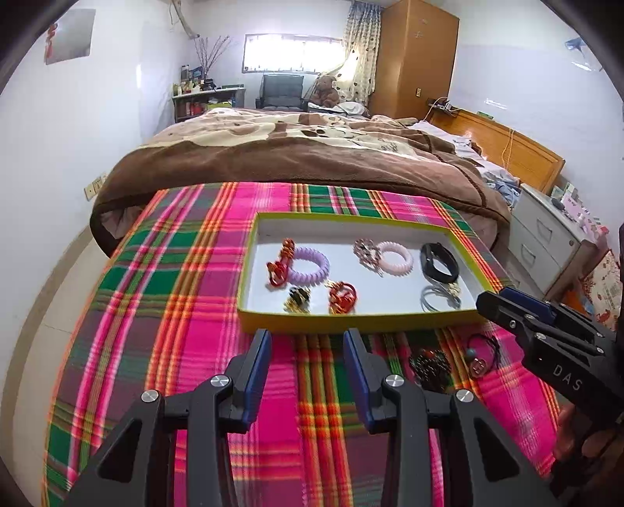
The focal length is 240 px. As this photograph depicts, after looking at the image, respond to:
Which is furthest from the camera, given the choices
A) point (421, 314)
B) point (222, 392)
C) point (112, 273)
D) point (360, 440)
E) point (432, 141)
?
point (432, 141)

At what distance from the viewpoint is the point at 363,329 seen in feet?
0.669

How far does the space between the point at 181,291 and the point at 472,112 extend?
2272mm

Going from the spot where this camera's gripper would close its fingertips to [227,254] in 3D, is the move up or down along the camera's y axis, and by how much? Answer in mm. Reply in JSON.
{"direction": "up", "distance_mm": 57}

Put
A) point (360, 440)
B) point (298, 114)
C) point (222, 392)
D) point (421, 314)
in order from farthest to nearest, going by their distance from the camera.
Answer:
point (298, 114)
point (421, 314)
point (360, 440)
point (222, 392)

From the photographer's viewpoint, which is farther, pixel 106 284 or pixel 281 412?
pixel 106 284

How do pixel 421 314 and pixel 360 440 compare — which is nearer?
pixel 360 440

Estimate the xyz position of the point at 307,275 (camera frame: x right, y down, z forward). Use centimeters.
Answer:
(-0.2, 0.2, 24.5)

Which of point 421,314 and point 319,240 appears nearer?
point 421,314

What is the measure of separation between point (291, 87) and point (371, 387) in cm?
290.5

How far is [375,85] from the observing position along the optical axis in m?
2.019

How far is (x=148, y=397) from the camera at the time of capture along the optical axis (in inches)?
2.41

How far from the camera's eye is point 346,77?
204.9 cm

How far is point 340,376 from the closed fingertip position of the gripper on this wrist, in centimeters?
7.5

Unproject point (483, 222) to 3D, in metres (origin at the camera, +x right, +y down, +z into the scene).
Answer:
(0.713, -0.209, 0.777)

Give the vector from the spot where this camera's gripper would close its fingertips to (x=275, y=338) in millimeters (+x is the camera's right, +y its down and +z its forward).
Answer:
(-29, 22, 70)

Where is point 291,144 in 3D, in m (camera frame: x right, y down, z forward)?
(-0.065, -0.469, 0.785)

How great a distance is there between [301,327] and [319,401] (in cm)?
6.2

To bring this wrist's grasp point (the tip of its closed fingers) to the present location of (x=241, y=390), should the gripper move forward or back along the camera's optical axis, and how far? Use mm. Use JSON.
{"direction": "back", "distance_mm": 57}

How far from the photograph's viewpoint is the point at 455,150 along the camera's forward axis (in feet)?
3.912

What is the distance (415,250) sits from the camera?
309 millimetres

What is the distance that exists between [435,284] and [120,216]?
97.0cm

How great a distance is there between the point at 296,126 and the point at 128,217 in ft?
2.812

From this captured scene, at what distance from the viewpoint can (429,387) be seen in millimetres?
172

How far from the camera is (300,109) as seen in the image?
207.0 centimetres

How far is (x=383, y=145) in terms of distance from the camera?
3.281ft

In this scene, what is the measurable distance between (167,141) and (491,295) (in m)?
0.990
